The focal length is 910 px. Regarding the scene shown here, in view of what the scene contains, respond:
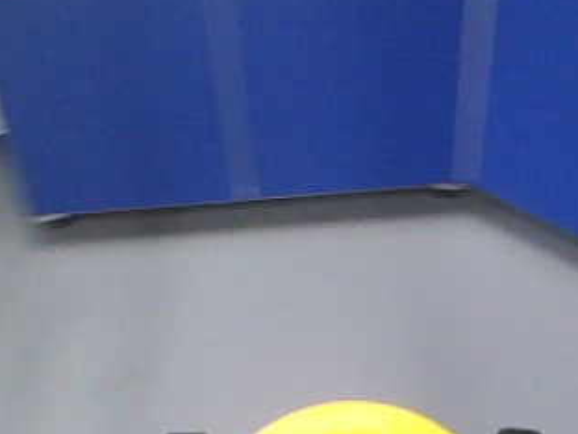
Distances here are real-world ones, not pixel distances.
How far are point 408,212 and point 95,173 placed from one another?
1.821 feet

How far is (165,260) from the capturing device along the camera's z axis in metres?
1.642

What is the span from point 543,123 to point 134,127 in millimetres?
658

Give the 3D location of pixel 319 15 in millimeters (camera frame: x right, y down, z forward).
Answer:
(47, -301, 1401)

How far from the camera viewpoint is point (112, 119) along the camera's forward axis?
1528mm

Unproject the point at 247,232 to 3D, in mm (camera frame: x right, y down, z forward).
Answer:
(-76, 30, 1679)

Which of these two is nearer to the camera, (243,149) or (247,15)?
(247,15)

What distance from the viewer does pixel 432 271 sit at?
5.071 feet

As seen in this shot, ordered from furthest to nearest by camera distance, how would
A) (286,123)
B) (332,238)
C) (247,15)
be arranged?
(332,238) > (286,123) > (247,15)

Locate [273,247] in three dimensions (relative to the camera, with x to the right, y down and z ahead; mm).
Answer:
(-28, 55, 1637)

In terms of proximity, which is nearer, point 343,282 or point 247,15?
point 247,15

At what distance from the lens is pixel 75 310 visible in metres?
1.568

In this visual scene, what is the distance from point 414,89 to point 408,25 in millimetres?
116

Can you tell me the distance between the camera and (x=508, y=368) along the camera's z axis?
1370mm

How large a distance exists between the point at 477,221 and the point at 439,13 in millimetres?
404

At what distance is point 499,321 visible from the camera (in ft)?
4.731

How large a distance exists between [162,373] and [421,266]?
0.471 meters

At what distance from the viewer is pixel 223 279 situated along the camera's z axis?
158.8 centimetres

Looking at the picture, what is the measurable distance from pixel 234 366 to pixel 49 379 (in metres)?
0.291

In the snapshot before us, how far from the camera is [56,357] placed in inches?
58.68

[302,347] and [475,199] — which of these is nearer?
[302,347]

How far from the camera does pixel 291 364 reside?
142.6 centimetres

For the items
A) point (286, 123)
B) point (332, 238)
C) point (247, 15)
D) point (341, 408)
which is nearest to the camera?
point (341, 408)
